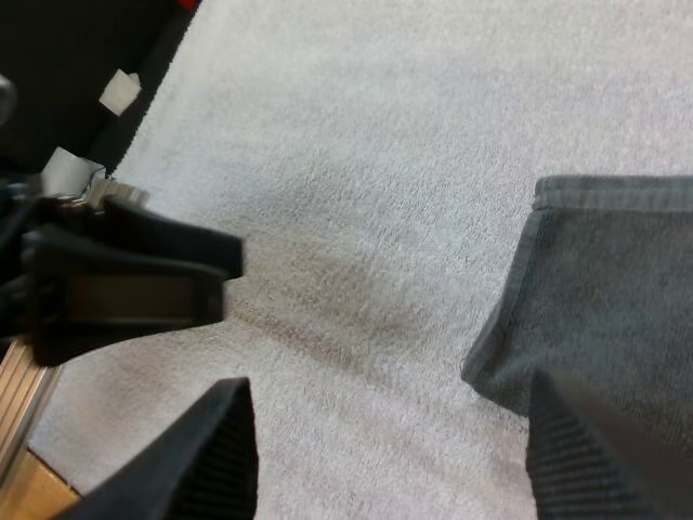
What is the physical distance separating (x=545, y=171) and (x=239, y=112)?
1.095 feet

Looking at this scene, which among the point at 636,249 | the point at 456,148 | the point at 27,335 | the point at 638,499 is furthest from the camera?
the point at 456,148

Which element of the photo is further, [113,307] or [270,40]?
[270,40]

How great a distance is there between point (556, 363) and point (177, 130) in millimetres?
480

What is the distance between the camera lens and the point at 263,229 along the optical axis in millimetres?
564

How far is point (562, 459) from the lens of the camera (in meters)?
0.11

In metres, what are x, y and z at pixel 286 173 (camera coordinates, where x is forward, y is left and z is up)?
(0.579, 0.060, 0.085)

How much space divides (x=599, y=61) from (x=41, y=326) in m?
0.38

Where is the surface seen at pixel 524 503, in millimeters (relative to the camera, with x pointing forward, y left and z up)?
(359, -92, -126)

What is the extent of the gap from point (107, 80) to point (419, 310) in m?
0.85

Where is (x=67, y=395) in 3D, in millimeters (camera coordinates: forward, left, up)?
(615, 265, -116)

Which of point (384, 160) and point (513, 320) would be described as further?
point (384, 160)

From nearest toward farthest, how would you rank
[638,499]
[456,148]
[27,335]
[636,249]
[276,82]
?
[638,499] < [27,335] < [636,249] < [456,148] < [276,82]

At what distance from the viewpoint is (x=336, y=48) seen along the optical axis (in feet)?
2.00

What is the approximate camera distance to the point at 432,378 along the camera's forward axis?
41.9cm

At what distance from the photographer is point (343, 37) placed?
2.005ft

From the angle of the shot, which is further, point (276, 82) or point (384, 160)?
point (276, 82)

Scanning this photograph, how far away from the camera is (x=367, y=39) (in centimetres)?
59.1

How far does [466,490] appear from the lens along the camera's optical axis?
1.244 ft

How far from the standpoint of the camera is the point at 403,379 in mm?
431

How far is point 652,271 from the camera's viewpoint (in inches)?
14.62

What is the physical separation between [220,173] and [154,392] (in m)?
0.21

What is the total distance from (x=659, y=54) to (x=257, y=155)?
34.1 centimetres
